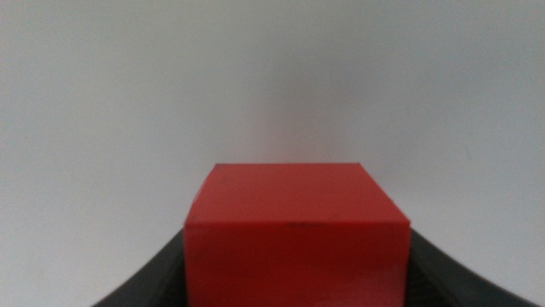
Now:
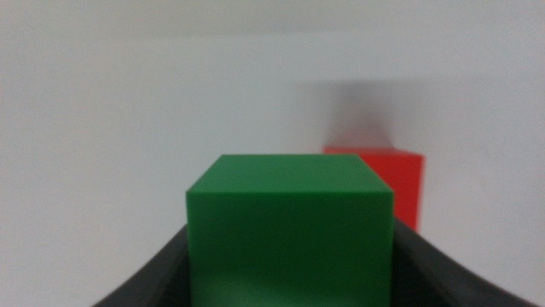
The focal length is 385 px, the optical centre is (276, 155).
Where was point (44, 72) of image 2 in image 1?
[457, 220]
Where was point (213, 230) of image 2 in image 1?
moved
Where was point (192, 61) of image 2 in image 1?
out of view
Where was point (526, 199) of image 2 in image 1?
out of view
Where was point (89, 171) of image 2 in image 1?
out of view
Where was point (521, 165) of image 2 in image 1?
out of view
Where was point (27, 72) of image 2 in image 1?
[433, 215]
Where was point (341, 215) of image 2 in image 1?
moved
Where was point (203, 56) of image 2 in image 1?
out of view
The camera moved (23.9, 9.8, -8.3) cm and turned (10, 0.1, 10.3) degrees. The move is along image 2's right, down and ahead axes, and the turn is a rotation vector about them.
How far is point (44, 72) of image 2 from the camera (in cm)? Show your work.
Same point in image 1: (457, 220)
Lens distortion: small
Without the rotation = (457, 220) rotated by (-10, -0.1, -10.3) degrees = (478, 256)
Shift in x = 478 - 44 = 434 px
Pixels from centre = 478 - 276 = 202 px
Depth = (focal length * move right - pixels from centre * move ahead) / shift = (385 * 23.9 - 202 * (-8.3)) / 434 = (9201.5 - (-1676.6)) / 434 = 10878.1 / 434 = 25.1 cm
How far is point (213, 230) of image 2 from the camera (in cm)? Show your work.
Same point in image 1: it moved, so can't triangulate
Depth ≈ 10.0 cm
